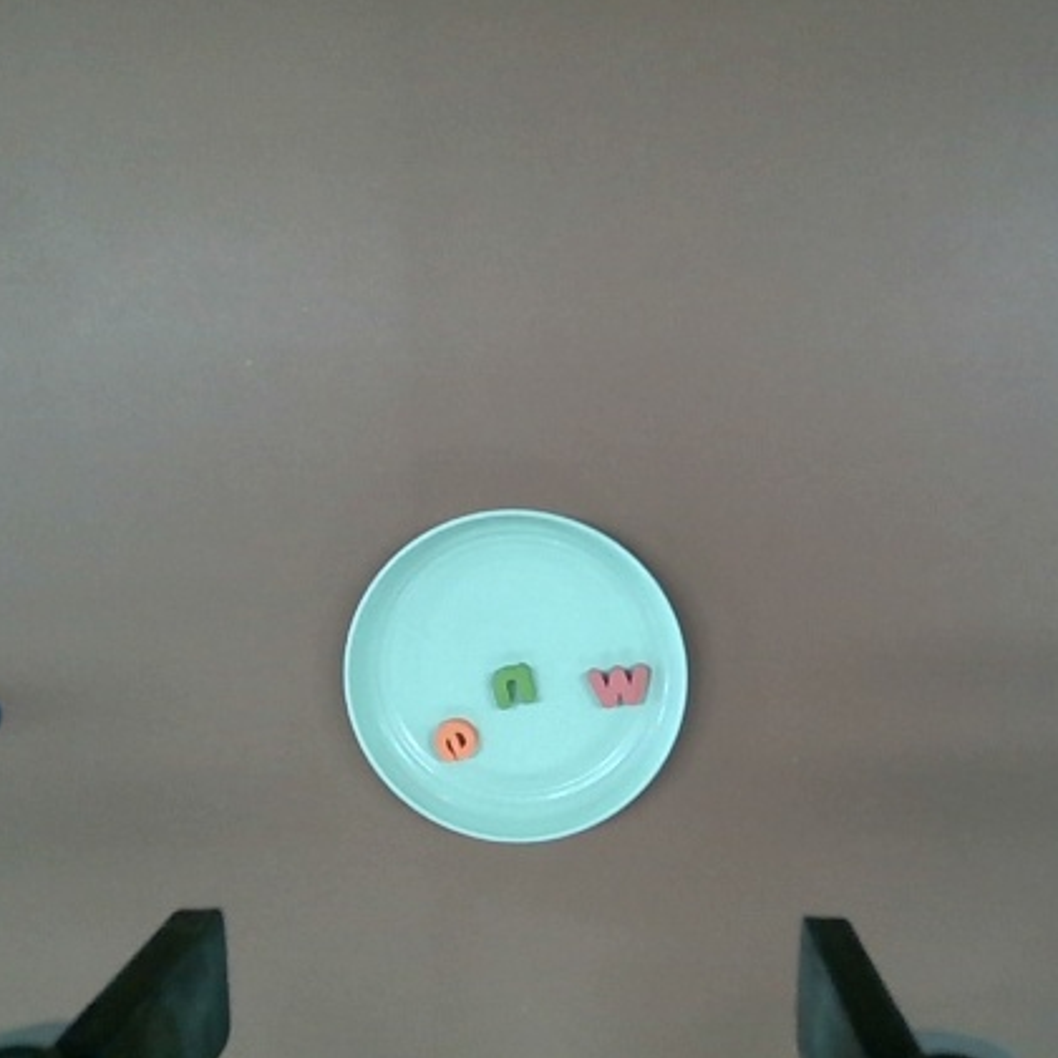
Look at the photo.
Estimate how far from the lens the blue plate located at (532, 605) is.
57.5 centimetres.
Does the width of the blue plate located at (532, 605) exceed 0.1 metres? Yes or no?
Yes.
